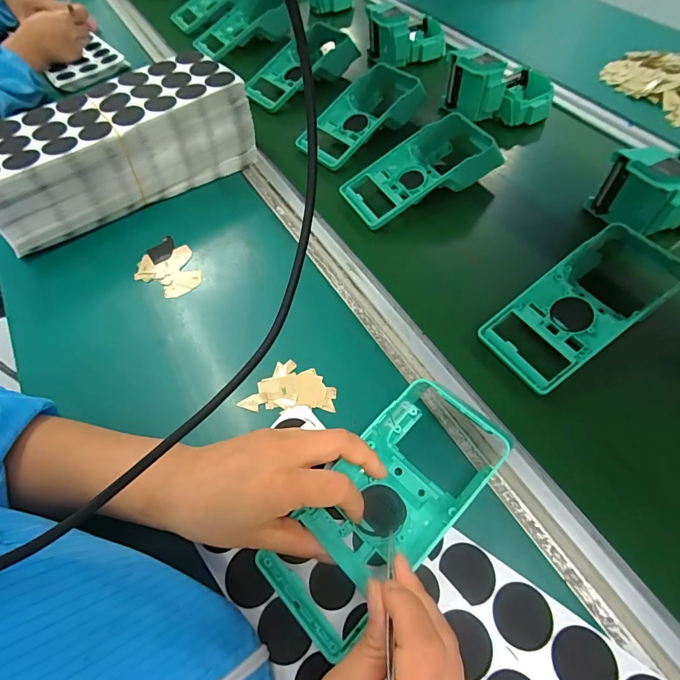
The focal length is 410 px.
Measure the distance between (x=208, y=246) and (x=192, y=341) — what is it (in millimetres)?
127

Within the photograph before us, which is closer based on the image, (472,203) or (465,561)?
(465,561)

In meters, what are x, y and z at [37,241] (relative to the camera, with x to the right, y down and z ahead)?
(-0.333, -0.109, 0.447)

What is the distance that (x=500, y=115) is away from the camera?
0.556 meters

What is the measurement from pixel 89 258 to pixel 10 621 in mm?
403

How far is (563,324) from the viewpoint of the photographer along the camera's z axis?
37.2 centimetres

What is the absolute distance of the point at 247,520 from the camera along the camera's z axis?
0.237m

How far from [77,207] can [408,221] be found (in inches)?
14.65

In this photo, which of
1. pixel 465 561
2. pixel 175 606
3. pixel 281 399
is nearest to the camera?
pixel 175 606

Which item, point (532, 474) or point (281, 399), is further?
point (281, 399)

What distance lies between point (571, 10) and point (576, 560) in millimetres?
954

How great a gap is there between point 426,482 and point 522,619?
9.7 cm

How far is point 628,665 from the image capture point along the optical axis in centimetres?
23.4

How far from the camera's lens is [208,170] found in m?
0.511

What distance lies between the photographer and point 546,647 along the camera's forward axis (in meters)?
0.241

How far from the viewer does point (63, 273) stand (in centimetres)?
46.3

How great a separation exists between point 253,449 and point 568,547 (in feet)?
0.756

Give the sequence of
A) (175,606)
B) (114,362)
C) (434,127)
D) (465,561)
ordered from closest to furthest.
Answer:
(175,606)
(465,561)
(114,362)
(434,127)

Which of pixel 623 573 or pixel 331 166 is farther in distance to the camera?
pixel 331 166

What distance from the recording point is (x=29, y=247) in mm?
445

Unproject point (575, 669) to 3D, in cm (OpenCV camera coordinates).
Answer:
(13.7, 19.1, 23.5)

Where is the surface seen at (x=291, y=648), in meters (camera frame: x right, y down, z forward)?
(-0.029, 0.188, 0.247)

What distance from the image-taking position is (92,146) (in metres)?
0.413
